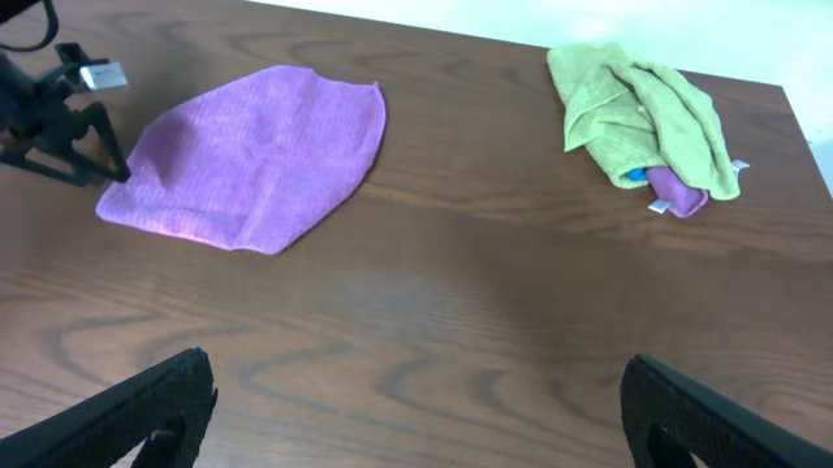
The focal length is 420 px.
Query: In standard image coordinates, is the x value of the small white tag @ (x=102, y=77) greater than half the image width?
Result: No.
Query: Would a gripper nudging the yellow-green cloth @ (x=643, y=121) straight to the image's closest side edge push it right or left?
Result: Right.
